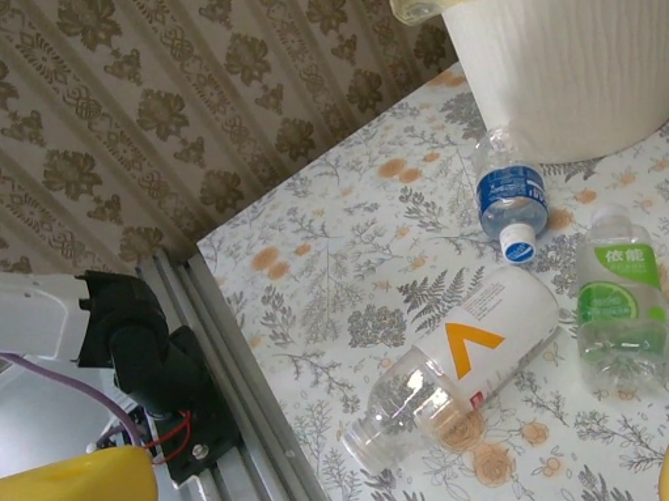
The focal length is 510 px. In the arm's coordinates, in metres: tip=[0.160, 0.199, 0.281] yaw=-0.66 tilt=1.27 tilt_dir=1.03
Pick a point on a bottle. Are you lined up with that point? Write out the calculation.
Bottle: at (457, 365)
Spot straight below the gripper: below the picture
Offset right in the picture: about -0.036 m
Offset up in the picture: about 0.173 m
Picture right, in the arm's axes = (cos(yaw), sin(yaw)) = (cos(-0.66), sin(-0.66)) = (0.790, -0.613)
Picture up, in the arm's axes = (-sin(yaw), cos(yaw)) = (0.613, 0.790)
Move = offset right * picture right + offset up * picture up = -0.036 * (0.790, -0.613) + 0.173 * (0.613, 0.790) = (0.078, 0.159) m
Goal = tip + move = (0.160, 0.199) + (0.078, 0.159) = (0.238, 0.358) m
Length of the move = sqrt(0.078^2 + 0.159^2) = 0.177 m
Lined up (within 0.02 m)? 0.177 >= 0.02, so no
